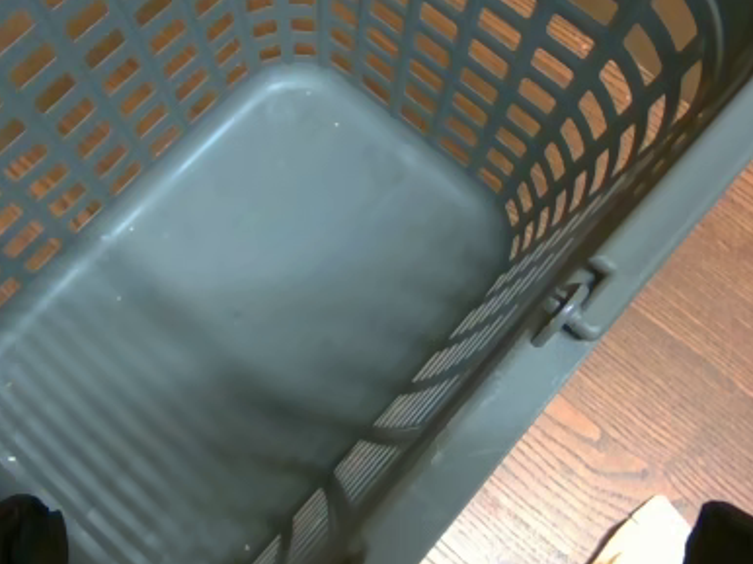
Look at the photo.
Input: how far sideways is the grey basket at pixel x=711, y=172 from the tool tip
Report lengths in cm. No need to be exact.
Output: 9 to the right
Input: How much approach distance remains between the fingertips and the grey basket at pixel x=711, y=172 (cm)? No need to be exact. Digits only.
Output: 8
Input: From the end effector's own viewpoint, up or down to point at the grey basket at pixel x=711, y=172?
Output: up
